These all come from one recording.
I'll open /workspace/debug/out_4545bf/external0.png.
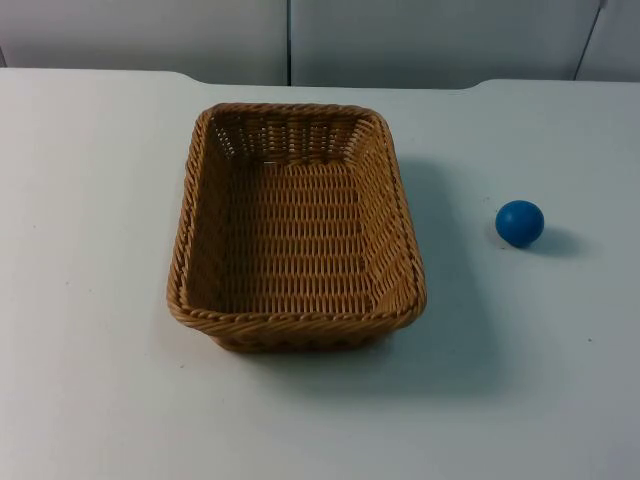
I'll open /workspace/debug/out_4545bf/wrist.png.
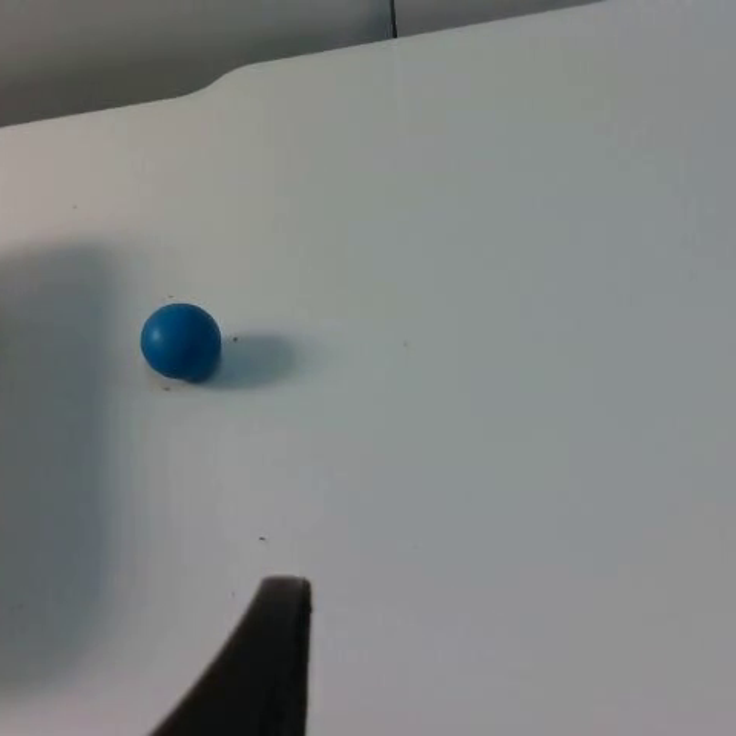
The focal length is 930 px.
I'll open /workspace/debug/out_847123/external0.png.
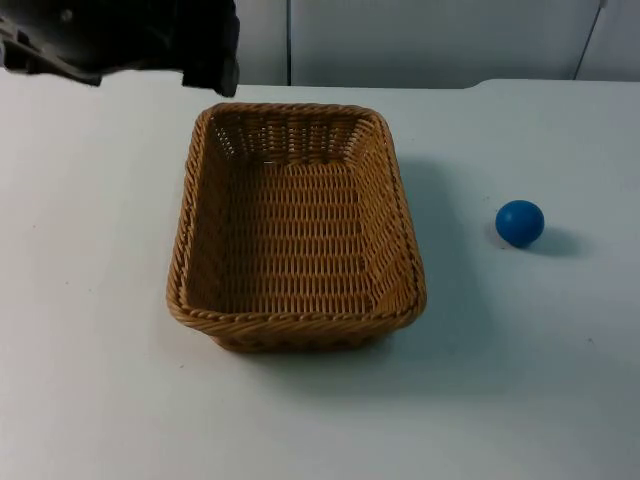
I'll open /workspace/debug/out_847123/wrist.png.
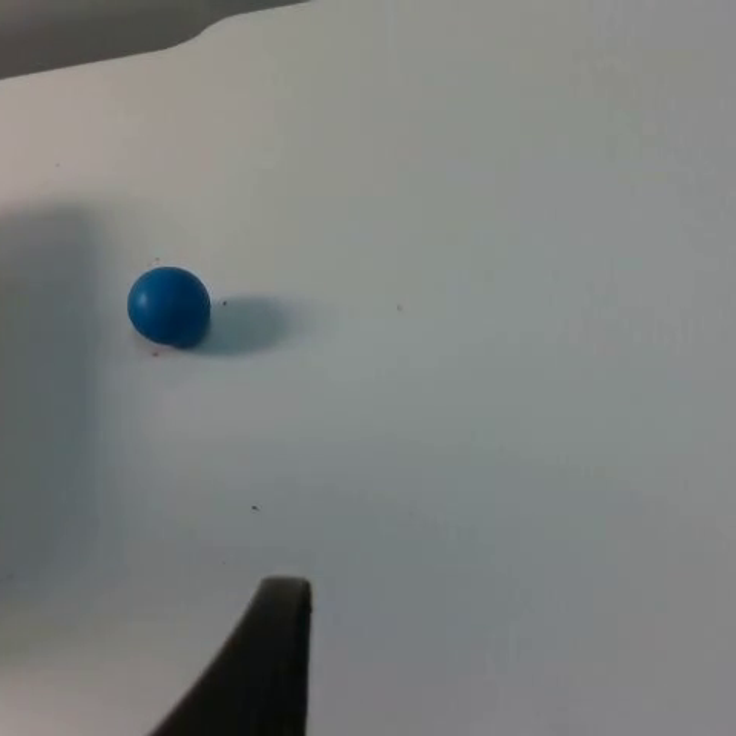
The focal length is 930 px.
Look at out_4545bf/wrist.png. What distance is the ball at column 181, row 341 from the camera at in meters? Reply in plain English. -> Somewhere near 0.491 m.
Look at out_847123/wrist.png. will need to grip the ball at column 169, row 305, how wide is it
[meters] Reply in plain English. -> Probably around 0.043 m.
